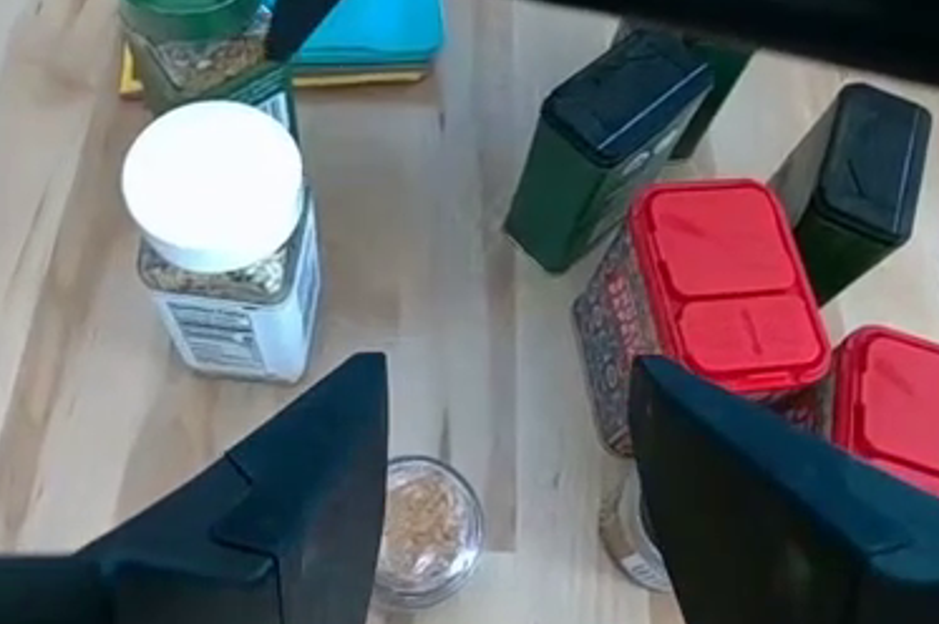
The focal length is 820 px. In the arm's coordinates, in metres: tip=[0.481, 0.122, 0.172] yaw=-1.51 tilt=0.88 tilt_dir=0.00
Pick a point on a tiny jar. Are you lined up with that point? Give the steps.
Tiny jar: at (424, 529)
Spot straight below the gripper: (438, 547)
Gap right in the image ≈ -0.005 m
Gap up in the image ≈ 0.005 m
Image right, in the arm's axes = (cos(yaw), sin(yaw)) = (cos(-1.51), sin(-1.51)) = (0.061, -0.998)
Image up, in the arm's axes = (-sin(yaw), cos(yaw)) = (0.998, 0.061)
Move = gap right · image right + gap up · image up = -0.005 · (0.061, -0.998) + 0.005 · (0.998, 0.061) = (0.005, 0.005) m
Goal = tip + move = (0.481, 0.122) + (0.005, 0.005) = (0.486, 0.127) m
Distance to move = √(0.005² + 0.005²) = 0.007 m
Lined up (within 0.02 m)? 0.007 < 0.02, so yes
